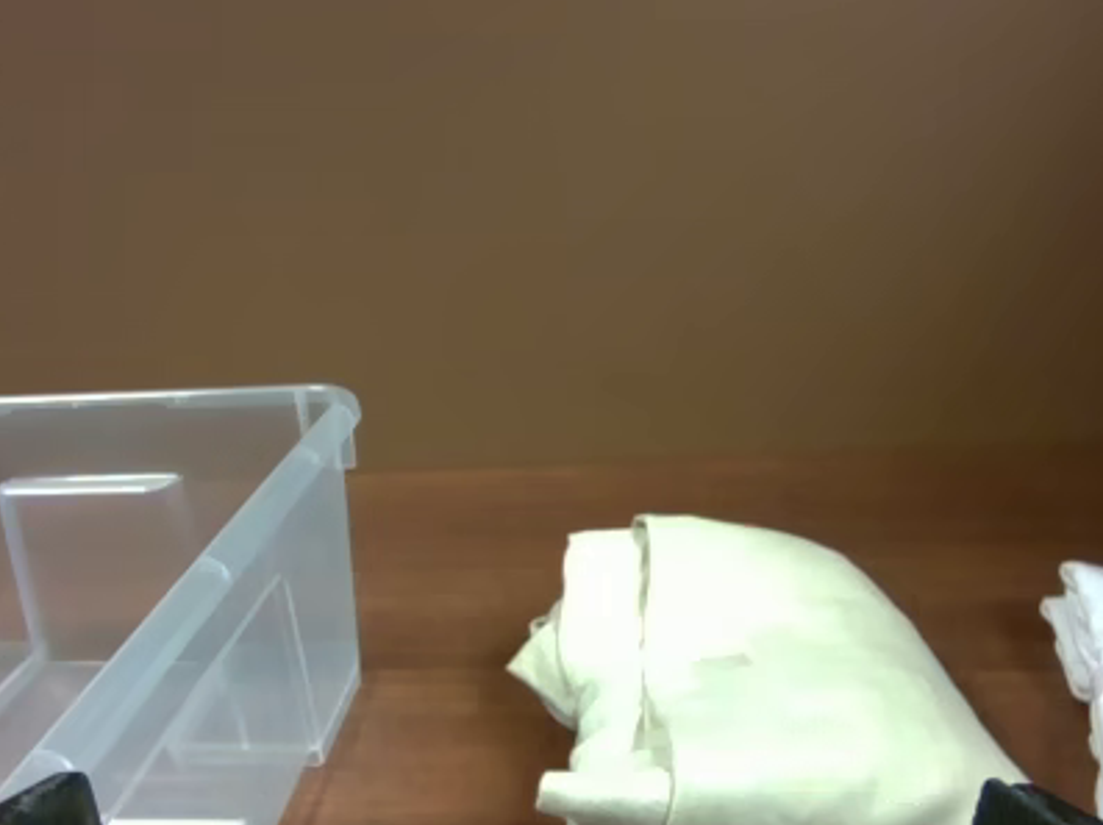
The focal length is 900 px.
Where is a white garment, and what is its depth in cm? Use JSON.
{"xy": [784, 754], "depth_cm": 26.8}
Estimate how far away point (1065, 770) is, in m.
0.34
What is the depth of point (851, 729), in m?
0.28
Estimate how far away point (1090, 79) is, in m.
0.51
